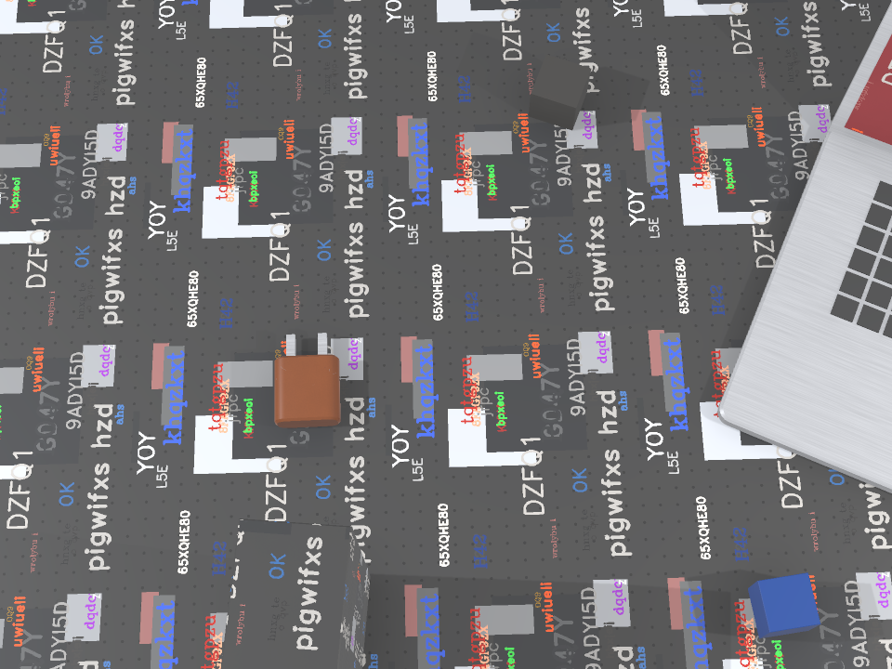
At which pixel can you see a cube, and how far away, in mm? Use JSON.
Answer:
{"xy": [558, 92], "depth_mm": 997}

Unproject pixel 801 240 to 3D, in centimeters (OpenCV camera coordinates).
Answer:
(25.2, -6.7, 98.2)

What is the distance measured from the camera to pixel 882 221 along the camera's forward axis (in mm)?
985

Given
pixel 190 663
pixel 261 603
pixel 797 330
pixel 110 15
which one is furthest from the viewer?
pixel 110 15

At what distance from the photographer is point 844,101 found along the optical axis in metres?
0.983

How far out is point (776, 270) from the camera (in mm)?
974

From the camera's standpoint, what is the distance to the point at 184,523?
3.054ft

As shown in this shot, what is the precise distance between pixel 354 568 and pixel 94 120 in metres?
0.432

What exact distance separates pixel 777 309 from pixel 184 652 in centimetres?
46.4

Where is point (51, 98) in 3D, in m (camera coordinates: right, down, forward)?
(-0.295, -0.177, 1.037)

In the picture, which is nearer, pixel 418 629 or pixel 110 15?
pixel 418 629

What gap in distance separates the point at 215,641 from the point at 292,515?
0.315 ft

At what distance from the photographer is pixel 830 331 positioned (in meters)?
0.959

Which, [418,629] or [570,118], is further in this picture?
[570,118]

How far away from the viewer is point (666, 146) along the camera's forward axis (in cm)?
102.0

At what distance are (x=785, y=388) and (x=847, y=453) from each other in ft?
0.195

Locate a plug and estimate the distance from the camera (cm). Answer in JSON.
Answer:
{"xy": [307, 386], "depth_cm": 94.0}

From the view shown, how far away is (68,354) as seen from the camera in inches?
38.22

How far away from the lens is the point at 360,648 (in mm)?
869
